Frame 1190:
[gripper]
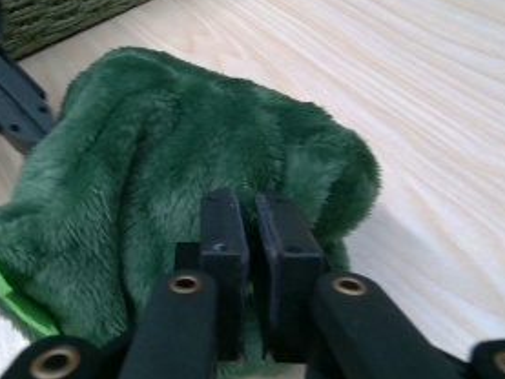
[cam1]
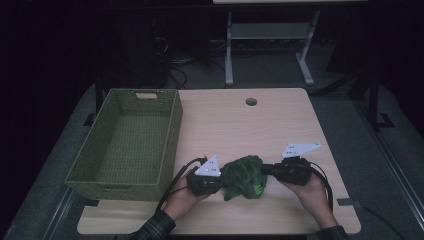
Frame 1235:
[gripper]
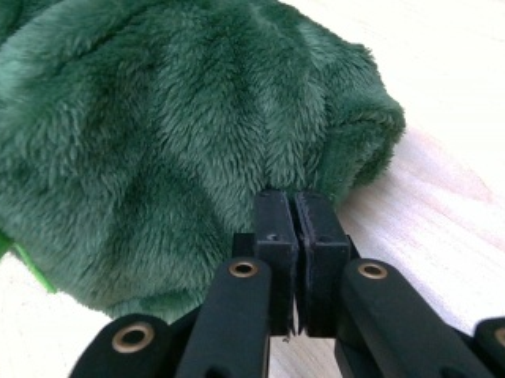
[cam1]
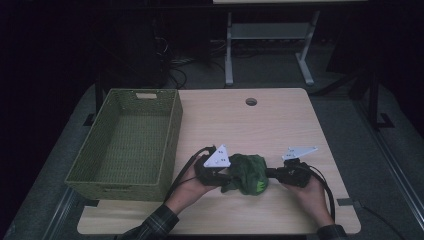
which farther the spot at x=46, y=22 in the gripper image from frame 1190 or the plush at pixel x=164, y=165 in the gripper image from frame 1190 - The spot at x=46, y=22 in the gripper image from frame 1190.
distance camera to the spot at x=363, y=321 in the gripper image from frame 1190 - 6.1 cm.
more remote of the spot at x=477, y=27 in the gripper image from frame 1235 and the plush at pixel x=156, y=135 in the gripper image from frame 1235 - The spot at x=477, y=27 in the gripper image from frame 1235.
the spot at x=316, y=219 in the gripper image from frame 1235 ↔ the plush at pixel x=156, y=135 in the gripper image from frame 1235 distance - 4.2 cm.
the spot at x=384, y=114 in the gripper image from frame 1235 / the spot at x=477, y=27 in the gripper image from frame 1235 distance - 13.5 cm.
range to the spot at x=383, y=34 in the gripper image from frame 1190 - 28.3 cm.
